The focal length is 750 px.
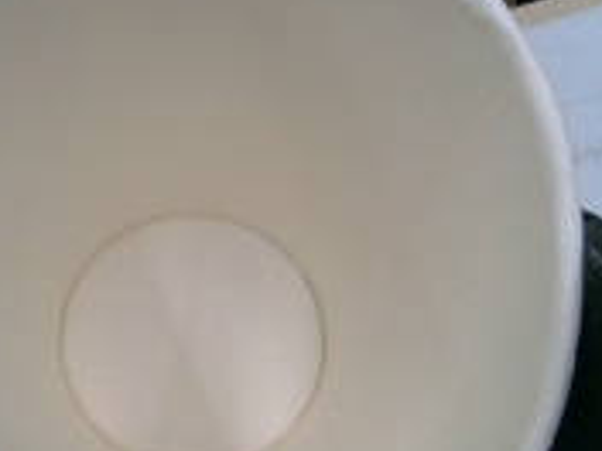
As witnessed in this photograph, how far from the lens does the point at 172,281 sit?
13.2cm

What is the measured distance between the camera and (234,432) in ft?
0.382

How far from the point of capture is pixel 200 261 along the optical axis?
5.26 inches

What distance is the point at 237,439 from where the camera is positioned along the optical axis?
0.381 ft

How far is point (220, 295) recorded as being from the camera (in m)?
0.131
